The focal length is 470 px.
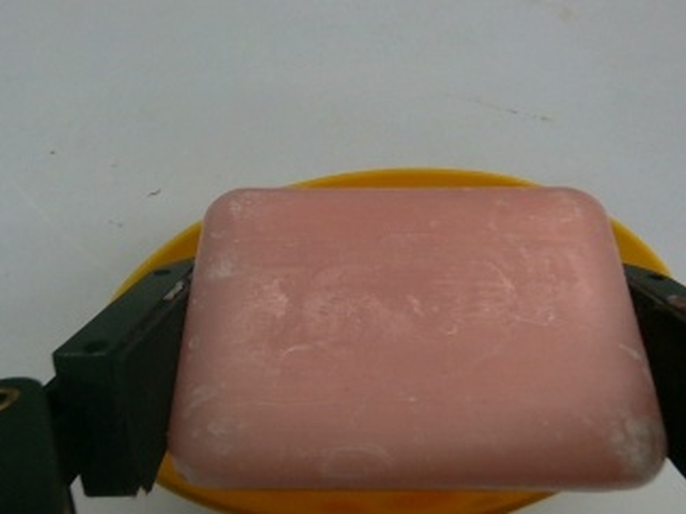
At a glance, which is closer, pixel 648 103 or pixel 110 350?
pixel 110 350

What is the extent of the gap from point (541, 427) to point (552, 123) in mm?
165

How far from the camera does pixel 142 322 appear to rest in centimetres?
7.0

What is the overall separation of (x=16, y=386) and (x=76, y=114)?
0.508ft

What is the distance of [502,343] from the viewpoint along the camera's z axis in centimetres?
7.1

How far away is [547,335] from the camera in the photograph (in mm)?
71

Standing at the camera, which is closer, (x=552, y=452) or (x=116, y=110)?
(x=552, y=452)

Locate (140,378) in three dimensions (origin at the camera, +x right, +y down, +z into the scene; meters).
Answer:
(-0.029, 0.017, 0.067)

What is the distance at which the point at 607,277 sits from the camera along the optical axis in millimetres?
76

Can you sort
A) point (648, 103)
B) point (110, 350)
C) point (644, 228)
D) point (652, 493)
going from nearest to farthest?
point (110, 350), point (652, 493), point (644, 228), point (648, 103)

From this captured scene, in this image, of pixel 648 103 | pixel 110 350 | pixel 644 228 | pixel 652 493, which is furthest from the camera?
pixel 648 103

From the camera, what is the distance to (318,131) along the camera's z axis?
187 millimetres

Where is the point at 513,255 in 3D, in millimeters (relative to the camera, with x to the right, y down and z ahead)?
(29, 0, 77)

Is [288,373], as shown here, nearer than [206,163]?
Yes

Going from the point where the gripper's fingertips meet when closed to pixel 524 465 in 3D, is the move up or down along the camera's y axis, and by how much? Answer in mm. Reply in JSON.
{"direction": "down", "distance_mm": 22}

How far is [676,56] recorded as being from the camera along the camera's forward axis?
0.708 ft

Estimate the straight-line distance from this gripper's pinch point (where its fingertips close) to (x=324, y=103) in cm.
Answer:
10.9

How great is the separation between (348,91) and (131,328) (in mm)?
155

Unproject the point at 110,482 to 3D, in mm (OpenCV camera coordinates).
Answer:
(-33, 32, 67)

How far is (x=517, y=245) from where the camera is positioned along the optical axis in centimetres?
7.8

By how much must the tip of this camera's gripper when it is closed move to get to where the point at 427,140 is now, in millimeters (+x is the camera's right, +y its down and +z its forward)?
(22, -55, 75)

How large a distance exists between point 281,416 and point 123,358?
0.02m

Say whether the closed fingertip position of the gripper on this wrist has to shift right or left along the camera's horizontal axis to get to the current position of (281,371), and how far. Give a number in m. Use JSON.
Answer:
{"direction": "left", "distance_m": 0.021}

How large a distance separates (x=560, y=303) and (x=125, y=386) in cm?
6.6

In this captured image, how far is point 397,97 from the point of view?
197mm

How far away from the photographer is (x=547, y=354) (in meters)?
0.07

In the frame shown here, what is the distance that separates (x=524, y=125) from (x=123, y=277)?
6.57 inches
